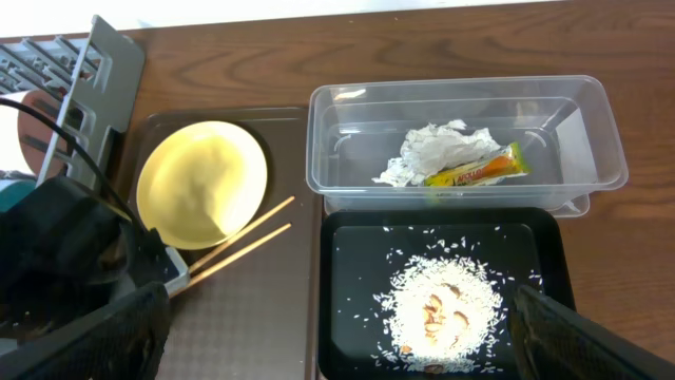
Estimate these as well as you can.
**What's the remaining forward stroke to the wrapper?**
0.329 m

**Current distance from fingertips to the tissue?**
0.380 m

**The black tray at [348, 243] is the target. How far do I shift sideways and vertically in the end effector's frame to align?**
Right 0.016 m, then down 0.173 m

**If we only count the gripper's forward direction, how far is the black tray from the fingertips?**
0.295 m

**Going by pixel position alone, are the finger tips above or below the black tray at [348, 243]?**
Below

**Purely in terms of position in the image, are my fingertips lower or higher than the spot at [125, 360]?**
Higher

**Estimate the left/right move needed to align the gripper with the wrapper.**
Right 0.175 m

